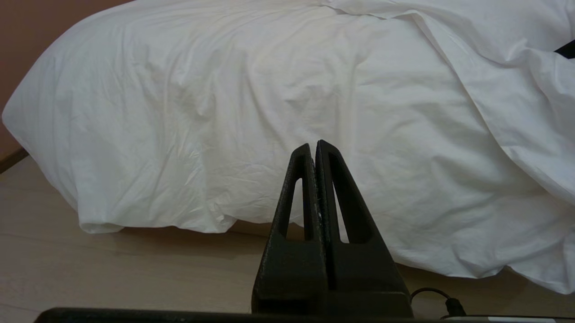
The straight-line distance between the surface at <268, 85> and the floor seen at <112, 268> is seventy-five centimetres.
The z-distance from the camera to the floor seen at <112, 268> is eighty-four centimetres.
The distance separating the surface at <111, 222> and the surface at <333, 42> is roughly fifty-nine centimetres.
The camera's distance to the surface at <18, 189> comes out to one hundred nine centimetres.
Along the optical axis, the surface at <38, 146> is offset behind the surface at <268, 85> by twenty-three centimetres.
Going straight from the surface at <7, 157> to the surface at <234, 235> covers one hundred twelve centimetres.
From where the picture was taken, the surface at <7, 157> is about one hundred twenty-two centimetres away.
